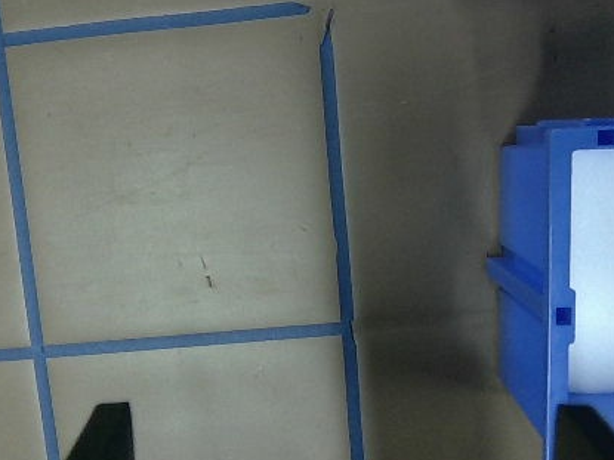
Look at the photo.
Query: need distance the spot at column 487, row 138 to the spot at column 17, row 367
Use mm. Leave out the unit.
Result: 394
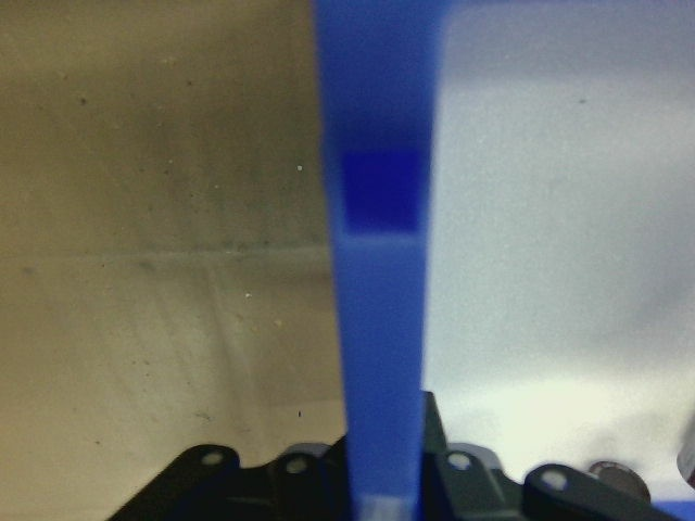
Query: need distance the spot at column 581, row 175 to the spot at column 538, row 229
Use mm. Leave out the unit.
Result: 25
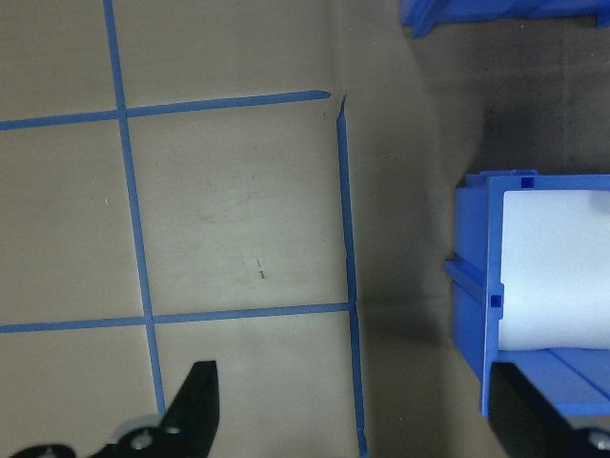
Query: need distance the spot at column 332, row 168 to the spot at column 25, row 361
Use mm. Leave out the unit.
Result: 432
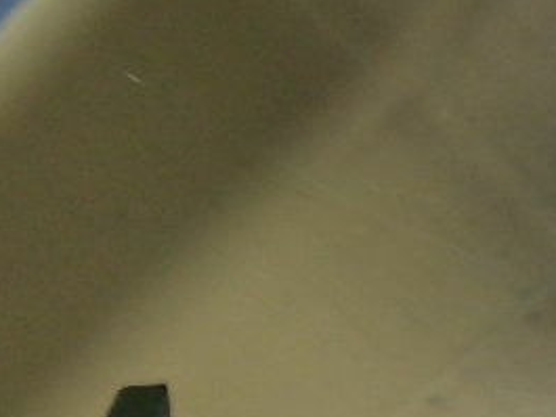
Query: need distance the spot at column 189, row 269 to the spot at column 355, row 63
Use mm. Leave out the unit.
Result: 111
